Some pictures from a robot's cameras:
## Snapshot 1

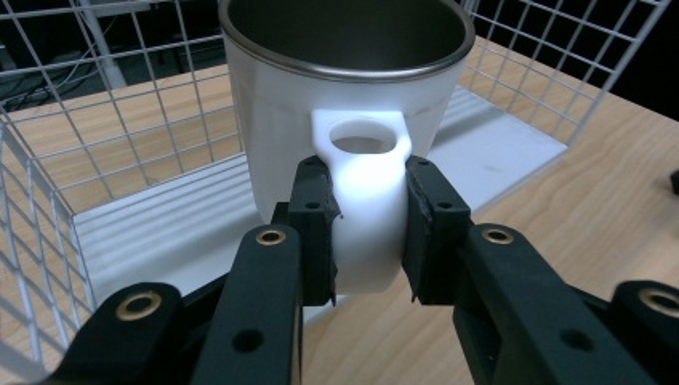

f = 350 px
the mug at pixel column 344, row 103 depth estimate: 10.1 cm
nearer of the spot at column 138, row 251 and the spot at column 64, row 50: the spot at column 138, row 251
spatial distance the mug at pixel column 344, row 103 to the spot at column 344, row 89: 0.5 cm
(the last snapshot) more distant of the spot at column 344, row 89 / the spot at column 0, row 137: the spot at column 0, row 137
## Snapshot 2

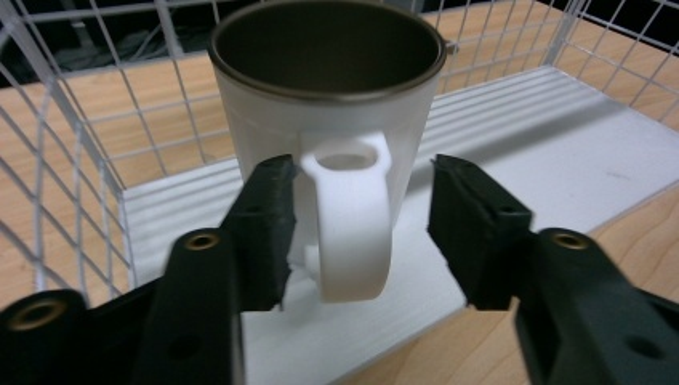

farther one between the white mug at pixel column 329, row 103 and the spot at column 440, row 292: the spot at column 440, row 292
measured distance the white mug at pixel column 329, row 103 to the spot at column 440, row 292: 11.6 cm
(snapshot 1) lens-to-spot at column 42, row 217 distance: 24.9 cm
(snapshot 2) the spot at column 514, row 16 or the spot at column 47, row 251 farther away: the spot at column 514, row 16
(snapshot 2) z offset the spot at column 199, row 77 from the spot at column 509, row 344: 15.4 cm
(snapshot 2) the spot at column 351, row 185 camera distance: 9.1 cm
